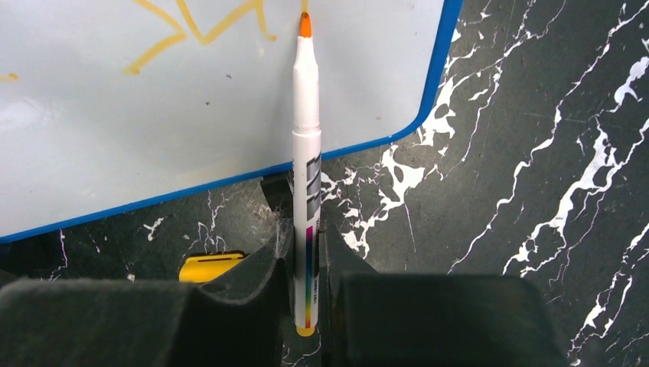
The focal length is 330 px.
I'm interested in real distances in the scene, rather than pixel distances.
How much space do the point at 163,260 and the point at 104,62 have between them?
135mm

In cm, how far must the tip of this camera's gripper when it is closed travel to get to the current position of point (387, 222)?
6.6

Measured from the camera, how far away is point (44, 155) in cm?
12.2

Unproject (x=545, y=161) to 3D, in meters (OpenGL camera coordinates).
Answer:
(0.130, 0.015, -0.195)

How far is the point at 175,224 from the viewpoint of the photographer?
19.4cm

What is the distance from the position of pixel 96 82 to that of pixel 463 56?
17.4 cm

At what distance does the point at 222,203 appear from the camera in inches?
7.59

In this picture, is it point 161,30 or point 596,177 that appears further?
point 596,177

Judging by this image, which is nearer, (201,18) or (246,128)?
(201,18)

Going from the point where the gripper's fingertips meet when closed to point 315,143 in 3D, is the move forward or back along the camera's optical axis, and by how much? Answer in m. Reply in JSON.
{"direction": "back", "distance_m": 0.043}

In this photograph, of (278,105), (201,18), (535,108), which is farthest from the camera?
(535,108)

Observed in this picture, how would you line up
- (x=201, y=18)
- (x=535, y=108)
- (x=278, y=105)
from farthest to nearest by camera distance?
(x=535, y=108)
(x=278, y=105)
(x=201, y=18)

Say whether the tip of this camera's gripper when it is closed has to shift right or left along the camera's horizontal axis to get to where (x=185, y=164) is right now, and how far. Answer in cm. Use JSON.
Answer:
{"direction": "left", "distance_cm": 5.3}

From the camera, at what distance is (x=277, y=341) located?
0.188ft

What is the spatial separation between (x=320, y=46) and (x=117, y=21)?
55 millimetres

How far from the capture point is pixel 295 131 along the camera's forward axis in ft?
0.343

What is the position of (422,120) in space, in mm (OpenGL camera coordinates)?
(46, 31, -154)

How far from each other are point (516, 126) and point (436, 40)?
0.358 feet

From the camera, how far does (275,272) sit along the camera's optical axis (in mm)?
83

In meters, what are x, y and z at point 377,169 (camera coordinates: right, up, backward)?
(0.030, 0.010, -0.192)

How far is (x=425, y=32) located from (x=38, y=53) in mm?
112

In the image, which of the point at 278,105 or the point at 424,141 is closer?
the point at 278,105

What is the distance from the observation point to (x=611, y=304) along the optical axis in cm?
21.0

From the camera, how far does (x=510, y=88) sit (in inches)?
7.39

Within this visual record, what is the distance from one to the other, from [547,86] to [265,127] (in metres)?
0.165

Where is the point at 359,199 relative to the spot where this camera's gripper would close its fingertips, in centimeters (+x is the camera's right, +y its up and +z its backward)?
(2.8, 1.0, -4.6)

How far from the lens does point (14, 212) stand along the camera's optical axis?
0.152 meters
